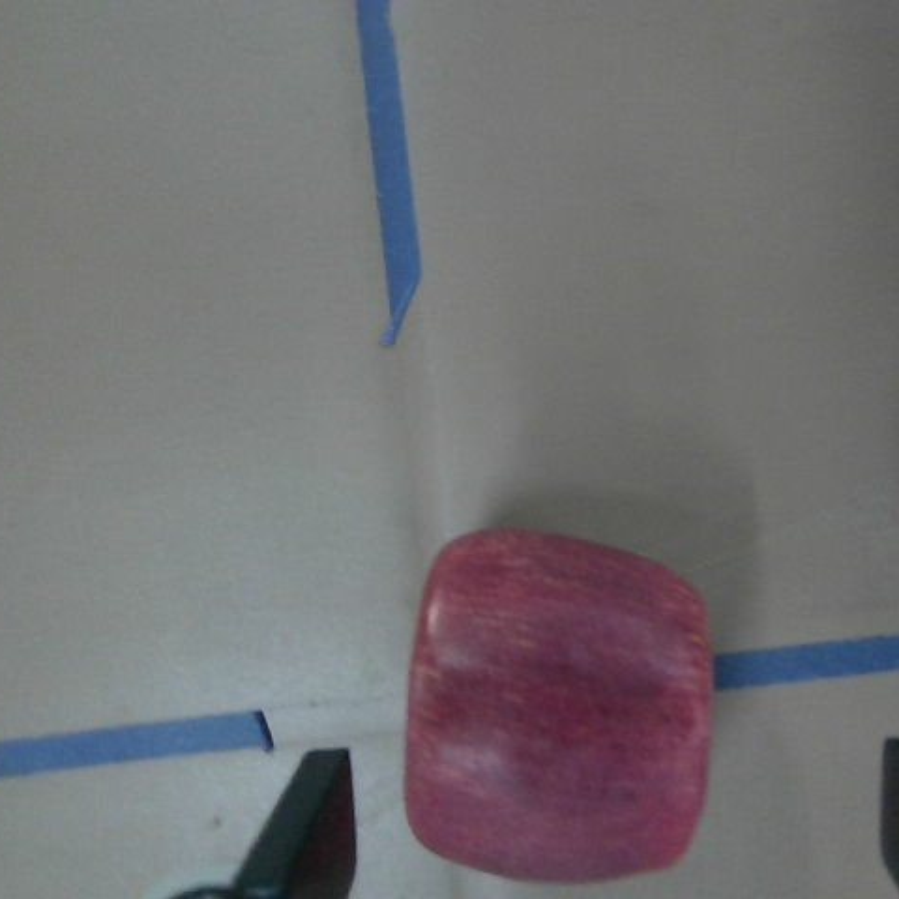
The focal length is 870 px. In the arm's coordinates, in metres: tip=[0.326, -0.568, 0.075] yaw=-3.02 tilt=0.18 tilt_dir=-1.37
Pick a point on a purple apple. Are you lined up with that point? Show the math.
Purple apple: pixel (557, 740)
Going straight down, the gripper lands at: (604, 729)
Gap right in the image ≈ -0.010 m
Gap up in the image ≈ -0.002 m
Image right, in the arm's axes = (cos(yaw), sin(yaw)) = (cos(-3.02), sin(-3.02)) = (-0.993, -0.121)
Image up, in the arm's axes = (-sin(yaw), cos(yaw)) = (0.121, -0.993)
Move = gap right * image right + gap up * image up = -0.010 * (-0.993, -0.121) + (-0.002) * (0.121, -0.993) = (0.010, 0.003) m
New position = tip + move = (0.326, -0.568) + (0.010, 0.003) = (0.336, -0.565) m
Distance to move = sqrt(0.010^2 + 0.003^2) = 0.010 m
Lined up (within 0.02 m)? 0.010 < 0.02, so yes
